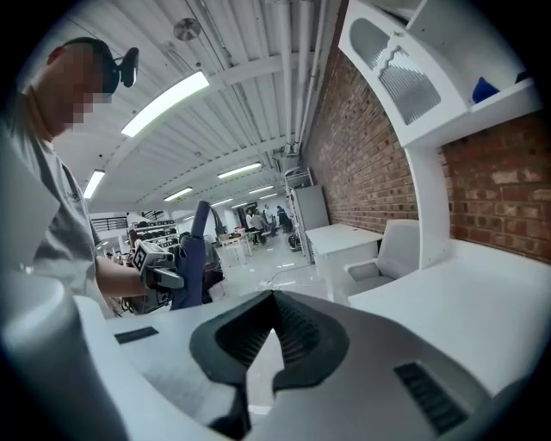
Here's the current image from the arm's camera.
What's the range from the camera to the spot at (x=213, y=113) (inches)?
58.8 in, roughly.
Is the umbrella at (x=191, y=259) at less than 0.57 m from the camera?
yes
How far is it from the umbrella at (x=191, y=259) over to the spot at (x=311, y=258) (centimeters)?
My estimate is 244.3 cm.
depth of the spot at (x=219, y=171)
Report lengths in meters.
3.231 m, roughly.
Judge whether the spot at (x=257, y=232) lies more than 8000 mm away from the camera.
no
